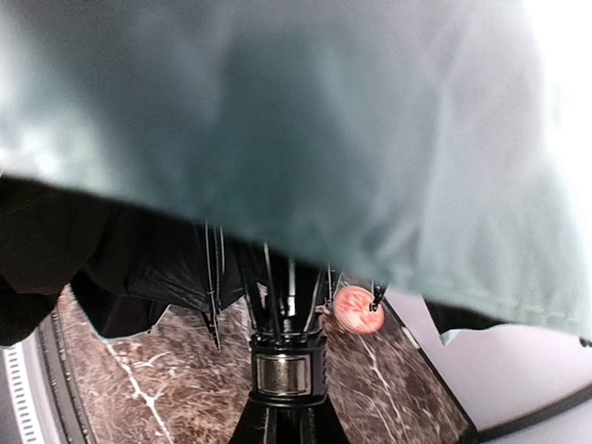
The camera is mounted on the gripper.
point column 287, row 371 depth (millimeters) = 76
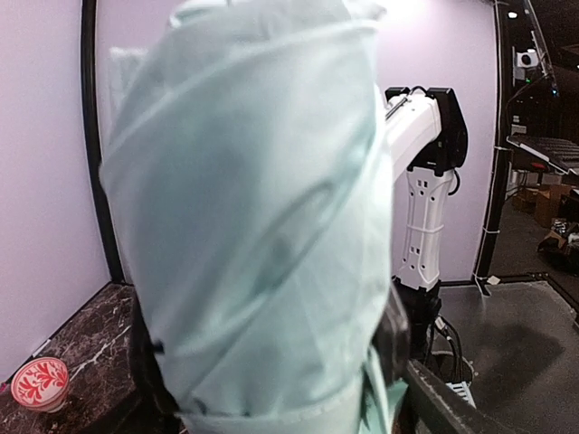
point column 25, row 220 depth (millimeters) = 508
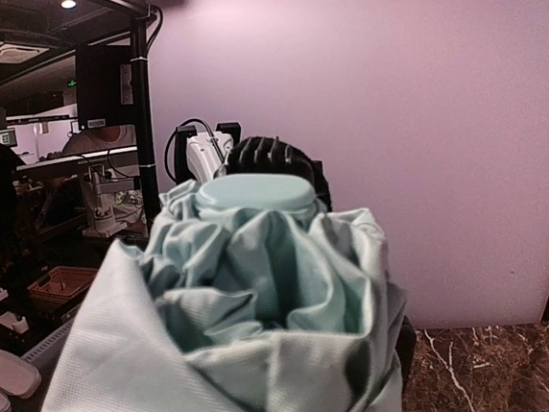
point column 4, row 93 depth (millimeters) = 3480
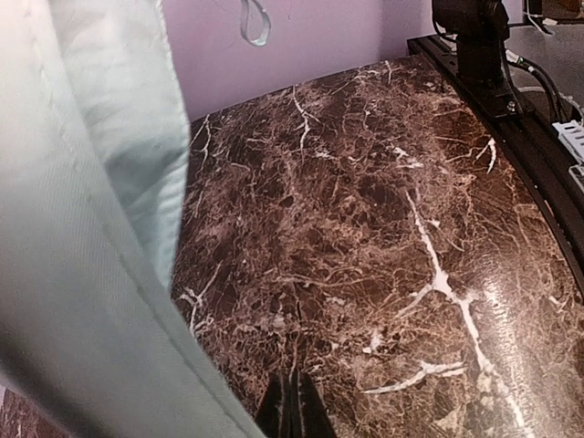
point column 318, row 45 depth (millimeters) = 530
